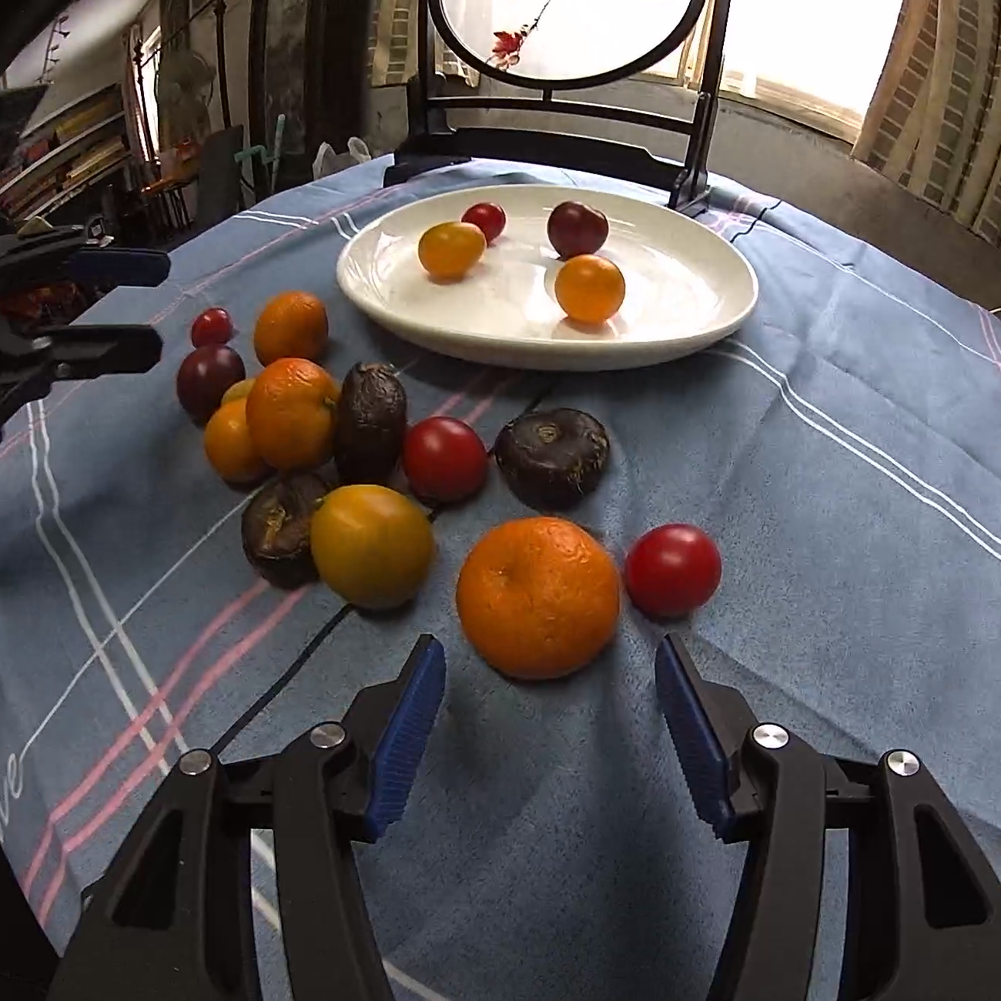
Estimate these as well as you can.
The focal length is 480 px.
Q1. Is the bigger orange at (538,592) small enough across to fit a 3.2 cm opening?
A1. Nope

Q2. Camera-wise, the bigger orange at (538,592) or the red fruit at (209,369), which is closer? Answer in a sentence.
A2. The nearer one is the bigger orange.

Q3. Estimate depth: the tomato at (674,560). In centimetres, please. Tell me briefly.
A3. Maybe 13.7 cm.

Q4. Could you tell me how far apart the tomato at (674,560) and the bigger orange at (538,592) really are? In centimetres, please. Tell me briefly.
A4. Straight line: 4.5 cm.

